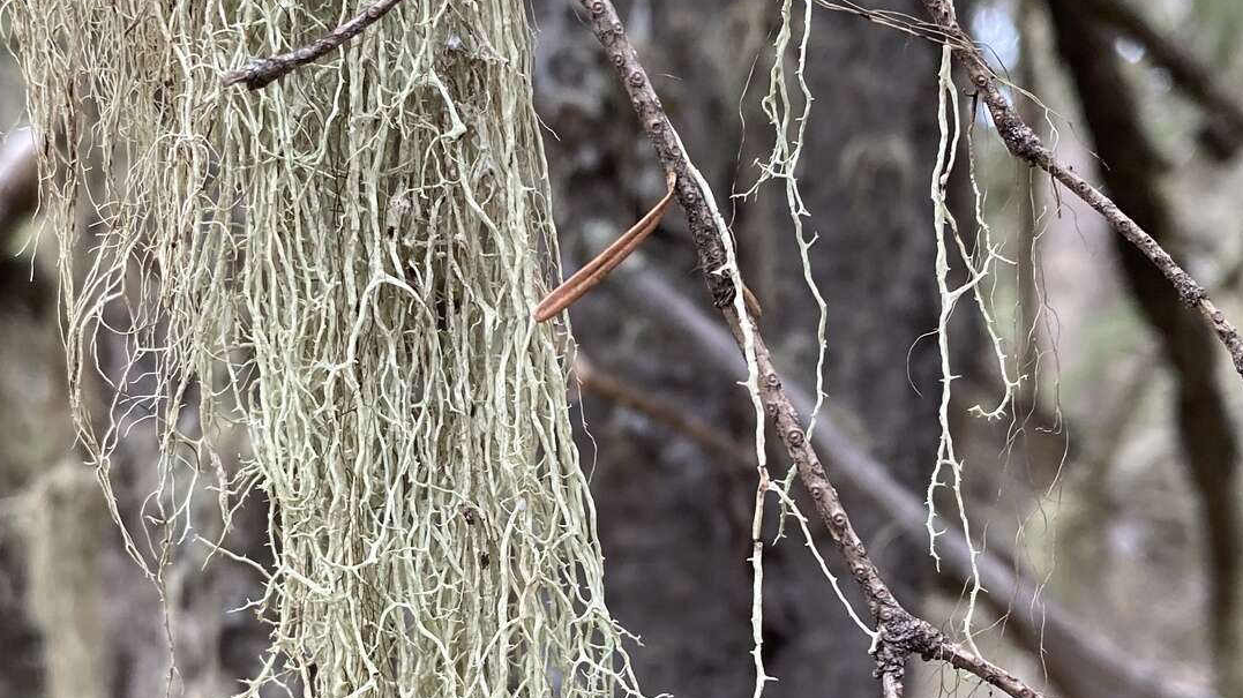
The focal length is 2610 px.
Operator: Could you tell me how long the brown pine needle near x=604, y=260 is in the real world, in m? Roughly is fine.
Robot: 0.02 m
Operator: Say the depth of the lichen strand near x=377, y=487. [m] Roughly is fine.
Robot: 0.29 m
Operator: How long would a straight line from the brown pine needle near x=604, y=260 to the lichen strand near x=377, y=487 be, in m? Roughly is fine.
Robot: 0.04 m
